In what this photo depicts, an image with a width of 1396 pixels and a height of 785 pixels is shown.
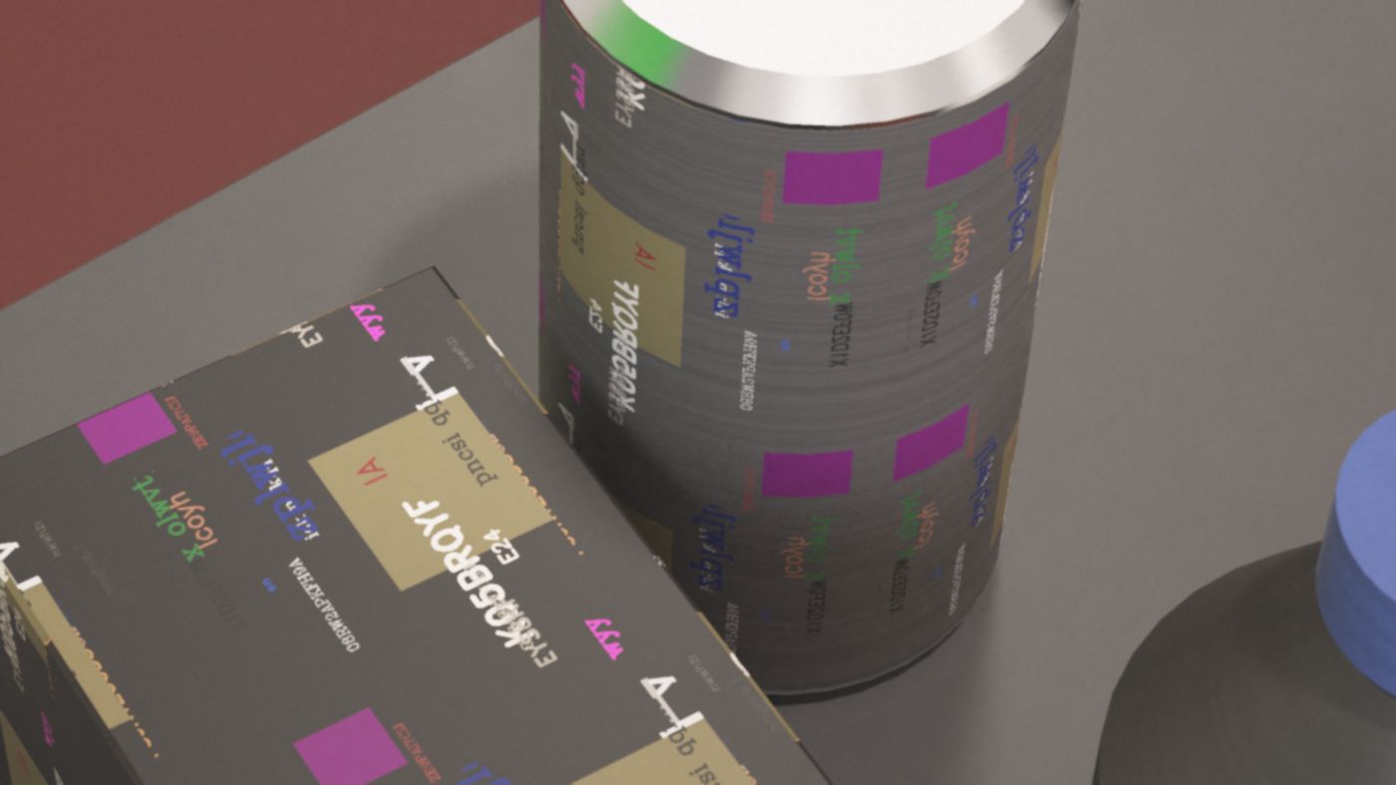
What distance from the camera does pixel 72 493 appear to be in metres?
0.48

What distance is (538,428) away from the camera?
0.49 metres

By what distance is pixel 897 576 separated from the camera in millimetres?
539

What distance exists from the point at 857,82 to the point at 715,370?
52 millimetres

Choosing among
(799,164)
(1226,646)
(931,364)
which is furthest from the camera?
(931,364)

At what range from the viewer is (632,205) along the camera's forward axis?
0.49 m

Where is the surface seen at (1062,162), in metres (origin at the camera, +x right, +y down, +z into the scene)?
(0.056, -0.035, 0.624)

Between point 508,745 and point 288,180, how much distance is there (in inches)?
6.99

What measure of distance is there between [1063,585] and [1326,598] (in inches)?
7.12

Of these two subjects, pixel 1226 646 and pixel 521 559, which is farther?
pixel 521 559

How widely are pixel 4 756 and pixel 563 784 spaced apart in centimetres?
9.6

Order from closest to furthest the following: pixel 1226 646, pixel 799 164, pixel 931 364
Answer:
pixel 1226 646, pixel 799 164, pixel 931 364

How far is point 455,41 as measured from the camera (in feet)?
4.98

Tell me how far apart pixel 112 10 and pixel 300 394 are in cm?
105.5

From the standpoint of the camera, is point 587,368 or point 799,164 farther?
point 587,368

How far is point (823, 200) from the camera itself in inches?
18.71

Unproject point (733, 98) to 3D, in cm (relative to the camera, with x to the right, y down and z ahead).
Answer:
(0.4, -3.4, 46.6)

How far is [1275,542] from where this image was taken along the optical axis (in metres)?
0.58

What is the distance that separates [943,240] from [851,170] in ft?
0.07

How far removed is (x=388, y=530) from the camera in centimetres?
47.8

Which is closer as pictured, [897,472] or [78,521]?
[78,521]

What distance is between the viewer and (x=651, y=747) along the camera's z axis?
1.508ft

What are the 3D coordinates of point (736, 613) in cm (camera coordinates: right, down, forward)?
(0.5, 2.9, 54.0)
